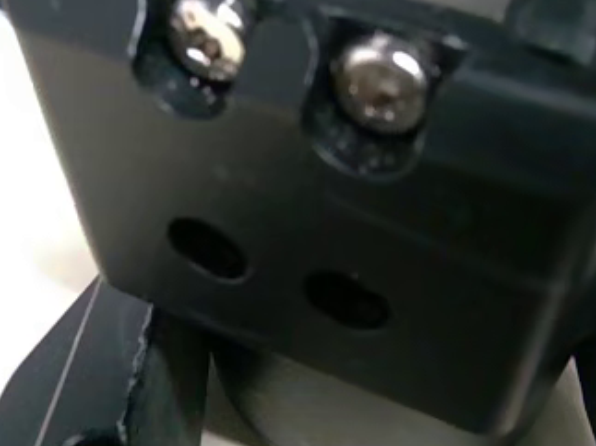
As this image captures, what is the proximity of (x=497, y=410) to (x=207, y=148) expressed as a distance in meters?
0.029

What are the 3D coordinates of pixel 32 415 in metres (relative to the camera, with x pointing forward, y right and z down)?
(0.064, -0.022, 0.016)

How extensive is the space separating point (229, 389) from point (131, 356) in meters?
0.021

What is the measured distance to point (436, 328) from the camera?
5.3cm

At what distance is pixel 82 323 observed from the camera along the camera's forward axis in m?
0.071

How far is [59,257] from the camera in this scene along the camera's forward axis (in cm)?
10.8

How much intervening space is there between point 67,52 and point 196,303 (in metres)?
0.023

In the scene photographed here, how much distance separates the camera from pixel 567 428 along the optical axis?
88 mm

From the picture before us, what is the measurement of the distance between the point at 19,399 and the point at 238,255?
0.081ft

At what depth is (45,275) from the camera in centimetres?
10.6

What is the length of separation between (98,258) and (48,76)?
0.057 feet

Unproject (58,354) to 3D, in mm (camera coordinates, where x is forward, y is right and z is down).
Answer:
(68, -22, 12)

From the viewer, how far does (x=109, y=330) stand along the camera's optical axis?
0.228 ft

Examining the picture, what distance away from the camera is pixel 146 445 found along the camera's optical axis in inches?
2.57

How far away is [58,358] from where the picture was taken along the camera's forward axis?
0.068 meters

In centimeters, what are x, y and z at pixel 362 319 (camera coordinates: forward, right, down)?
(5.6, 0.5, 0.7)

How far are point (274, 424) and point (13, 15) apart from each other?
0.050 m

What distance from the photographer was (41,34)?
0.165 feet
